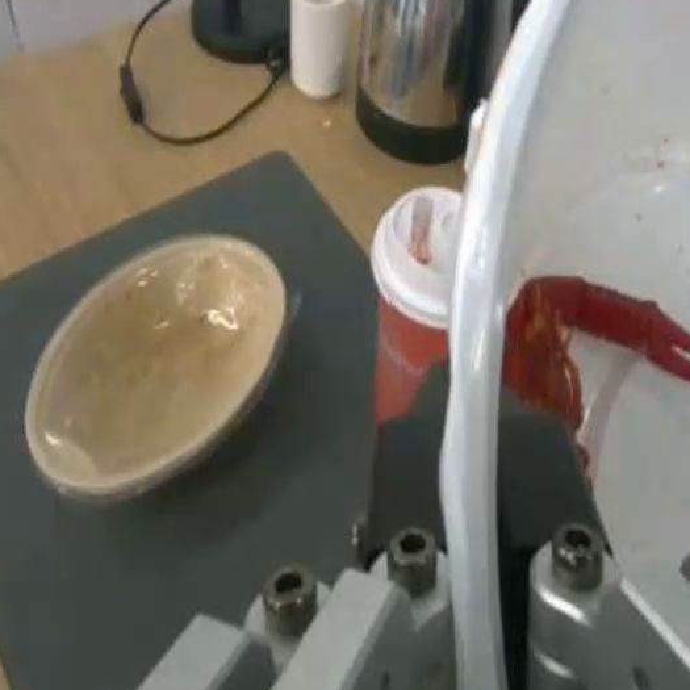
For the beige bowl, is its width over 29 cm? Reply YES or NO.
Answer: NO
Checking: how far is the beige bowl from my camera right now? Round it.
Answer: about 54 cm
